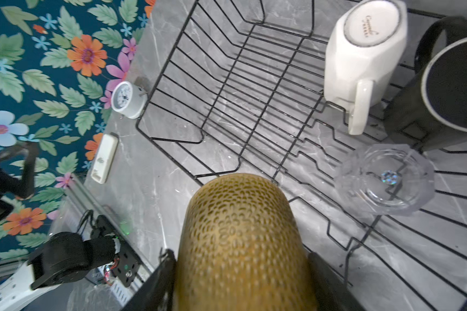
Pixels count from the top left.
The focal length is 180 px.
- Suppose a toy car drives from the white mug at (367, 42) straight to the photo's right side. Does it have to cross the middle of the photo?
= no
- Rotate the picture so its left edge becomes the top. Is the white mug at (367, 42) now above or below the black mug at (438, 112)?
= above
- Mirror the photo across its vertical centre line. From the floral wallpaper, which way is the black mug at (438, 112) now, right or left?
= left
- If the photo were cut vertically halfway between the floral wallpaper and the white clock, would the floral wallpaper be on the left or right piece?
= left
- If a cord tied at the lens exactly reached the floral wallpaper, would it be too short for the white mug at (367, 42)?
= no
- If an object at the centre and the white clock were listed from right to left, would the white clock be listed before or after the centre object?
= after
